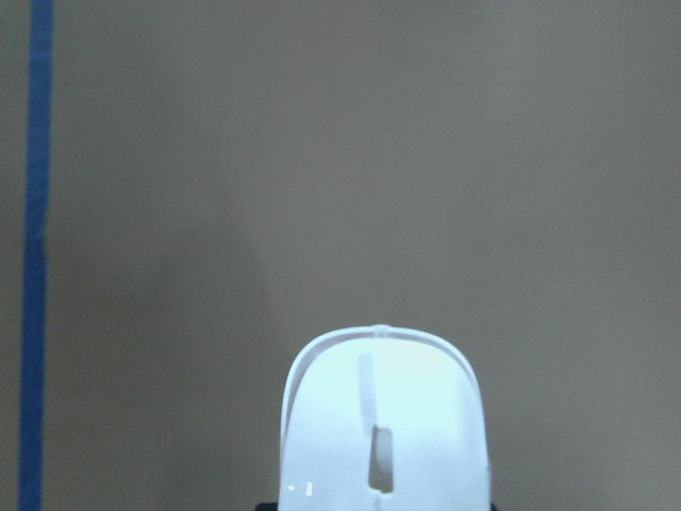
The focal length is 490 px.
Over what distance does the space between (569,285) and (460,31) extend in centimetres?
13.8

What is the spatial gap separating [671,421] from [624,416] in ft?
0.085

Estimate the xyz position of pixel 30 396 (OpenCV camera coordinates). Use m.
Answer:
(-0.139, 0.062, 0.221)

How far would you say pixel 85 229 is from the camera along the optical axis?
8.88 inches

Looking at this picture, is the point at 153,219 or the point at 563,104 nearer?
the point at 153,219

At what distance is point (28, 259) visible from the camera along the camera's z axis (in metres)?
0.222

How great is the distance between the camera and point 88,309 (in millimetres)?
225

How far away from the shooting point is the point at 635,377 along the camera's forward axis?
0.246m

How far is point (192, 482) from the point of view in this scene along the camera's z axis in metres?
0.229

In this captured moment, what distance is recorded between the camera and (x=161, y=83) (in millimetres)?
230

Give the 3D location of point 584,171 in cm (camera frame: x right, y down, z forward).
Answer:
(12.4, -4.3, 25.0)

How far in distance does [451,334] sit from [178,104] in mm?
170

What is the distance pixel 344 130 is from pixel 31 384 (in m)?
0.185

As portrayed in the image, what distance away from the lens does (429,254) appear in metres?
0.241

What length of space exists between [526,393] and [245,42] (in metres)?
0.217

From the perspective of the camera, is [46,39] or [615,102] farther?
[615,102]

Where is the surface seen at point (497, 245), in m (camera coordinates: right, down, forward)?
(0.078, -0.006, 0.244)

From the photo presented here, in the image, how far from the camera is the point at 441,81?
9.56 inches

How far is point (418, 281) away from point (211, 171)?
0.367 feet

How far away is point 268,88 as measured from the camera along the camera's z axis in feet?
0.770
